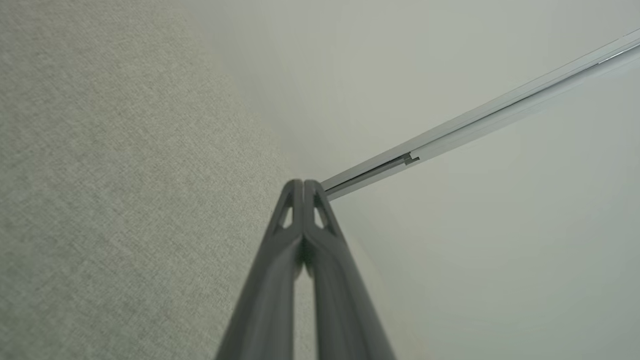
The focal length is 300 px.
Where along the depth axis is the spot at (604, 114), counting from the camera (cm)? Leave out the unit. 57.4
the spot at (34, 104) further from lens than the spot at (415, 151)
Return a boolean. False
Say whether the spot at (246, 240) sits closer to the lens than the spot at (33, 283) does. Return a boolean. False
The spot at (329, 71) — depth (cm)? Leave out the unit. 65.3
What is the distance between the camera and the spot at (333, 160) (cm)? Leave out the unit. 75.7
